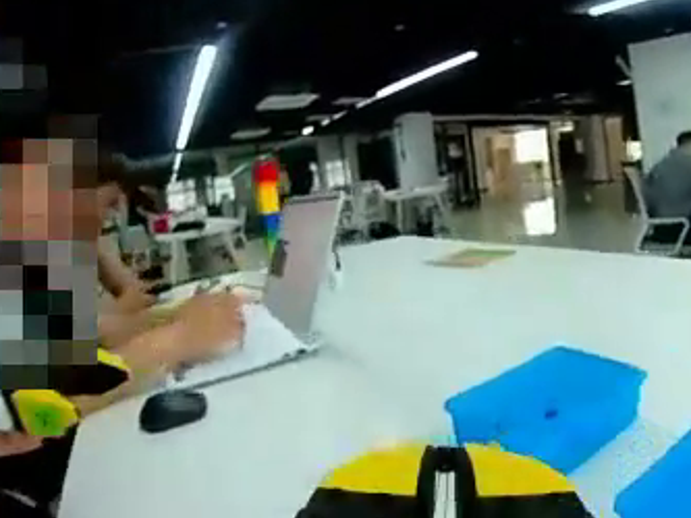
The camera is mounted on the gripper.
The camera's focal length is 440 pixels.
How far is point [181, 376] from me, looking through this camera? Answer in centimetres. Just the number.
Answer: 64.1
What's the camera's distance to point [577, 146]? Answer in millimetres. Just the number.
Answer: 4226
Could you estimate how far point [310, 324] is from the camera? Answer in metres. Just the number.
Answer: 0.696
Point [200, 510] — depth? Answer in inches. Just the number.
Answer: 13.5
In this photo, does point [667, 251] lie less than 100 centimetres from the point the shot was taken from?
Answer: no
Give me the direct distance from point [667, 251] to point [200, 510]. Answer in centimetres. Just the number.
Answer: 278.5
